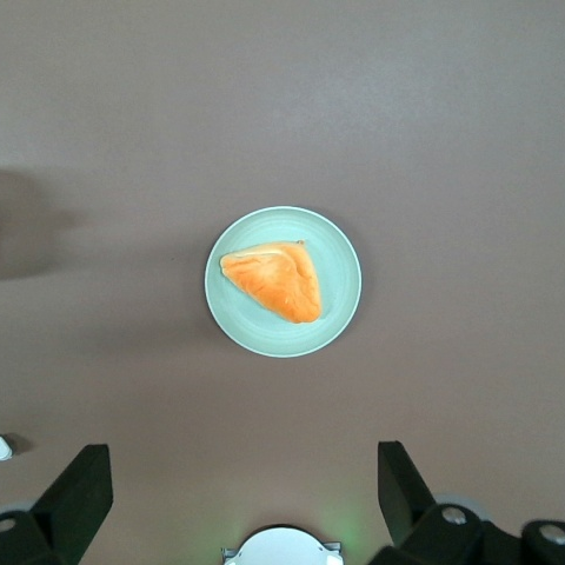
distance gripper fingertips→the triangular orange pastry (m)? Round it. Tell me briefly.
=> 0.40 m in a straight line.
